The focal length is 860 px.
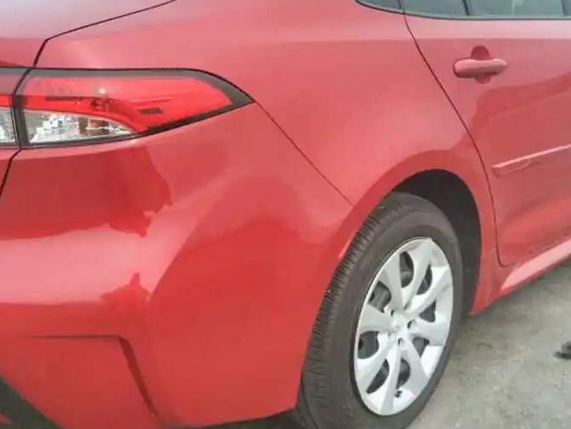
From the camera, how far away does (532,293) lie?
11.5 feet

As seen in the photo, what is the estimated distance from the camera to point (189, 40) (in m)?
1.76

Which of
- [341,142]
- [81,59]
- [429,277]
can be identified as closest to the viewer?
[81,59]

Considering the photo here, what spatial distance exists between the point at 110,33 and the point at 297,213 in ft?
1.85

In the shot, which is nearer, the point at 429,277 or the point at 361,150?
the point at 361,150

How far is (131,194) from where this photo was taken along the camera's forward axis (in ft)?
5.45

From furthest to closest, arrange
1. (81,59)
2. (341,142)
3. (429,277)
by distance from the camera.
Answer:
(429,277)
(341,142)
(81,59)

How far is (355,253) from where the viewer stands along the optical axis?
2122 millimetres

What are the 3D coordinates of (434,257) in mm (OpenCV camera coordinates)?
(422, 121, 2443)

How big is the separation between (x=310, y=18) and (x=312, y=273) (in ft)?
1.97

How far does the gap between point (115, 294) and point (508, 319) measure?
6.51 feet

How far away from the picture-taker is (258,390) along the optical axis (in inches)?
78.7

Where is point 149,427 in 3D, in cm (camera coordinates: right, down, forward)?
(-30, 47, 190)

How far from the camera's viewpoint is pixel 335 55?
6.65ft

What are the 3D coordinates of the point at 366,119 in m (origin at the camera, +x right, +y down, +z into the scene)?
(0.20, -0.23, 2.08)

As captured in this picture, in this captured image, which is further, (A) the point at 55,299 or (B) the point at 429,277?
(B) the point at 429,277

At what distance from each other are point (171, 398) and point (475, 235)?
1.18m

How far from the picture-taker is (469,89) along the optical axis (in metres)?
2.43

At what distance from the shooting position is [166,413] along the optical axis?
1868mm

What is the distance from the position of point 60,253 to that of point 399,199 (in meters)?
0.95

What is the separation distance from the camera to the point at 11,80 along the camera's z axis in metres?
1.63

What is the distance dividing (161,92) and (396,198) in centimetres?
82

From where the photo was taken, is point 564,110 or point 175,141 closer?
point 175,141
